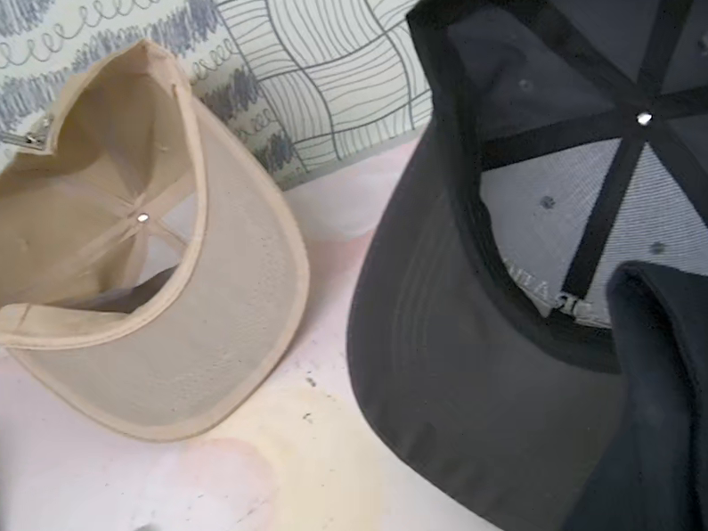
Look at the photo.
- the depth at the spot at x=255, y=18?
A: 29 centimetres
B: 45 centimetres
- B: 45 centimetres
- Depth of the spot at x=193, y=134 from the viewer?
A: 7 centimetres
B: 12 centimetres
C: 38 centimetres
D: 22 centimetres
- C: 38 centimetres
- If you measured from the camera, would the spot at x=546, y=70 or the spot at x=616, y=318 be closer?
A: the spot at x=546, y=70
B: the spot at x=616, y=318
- B: the spot at x=616, y=318
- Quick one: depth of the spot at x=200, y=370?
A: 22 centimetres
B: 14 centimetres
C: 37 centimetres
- C: 37 centimetres
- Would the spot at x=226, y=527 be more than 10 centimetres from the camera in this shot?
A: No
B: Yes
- B: Yes
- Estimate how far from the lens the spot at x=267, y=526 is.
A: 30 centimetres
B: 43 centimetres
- A: 30 centimetres
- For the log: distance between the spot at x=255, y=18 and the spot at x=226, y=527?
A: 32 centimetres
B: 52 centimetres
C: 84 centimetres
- A: 32 centimetres
